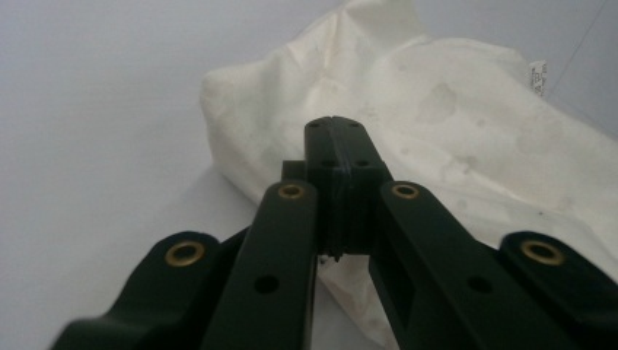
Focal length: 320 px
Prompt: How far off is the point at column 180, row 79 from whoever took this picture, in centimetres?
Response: 14.2 cm.

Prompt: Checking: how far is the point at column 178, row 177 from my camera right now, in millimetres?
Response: 124 mm.

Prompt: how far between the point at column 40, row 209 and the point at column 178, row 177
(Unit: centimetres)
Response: 4.7 cm.

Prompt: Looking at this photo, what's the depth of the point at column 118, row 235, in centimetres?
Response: 11.1 cm.

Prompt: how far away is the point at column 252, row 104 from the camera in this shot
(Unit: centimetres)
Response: 10.2 cm.

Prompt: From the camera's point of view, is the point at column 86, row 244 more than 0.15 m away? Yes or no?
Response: No.

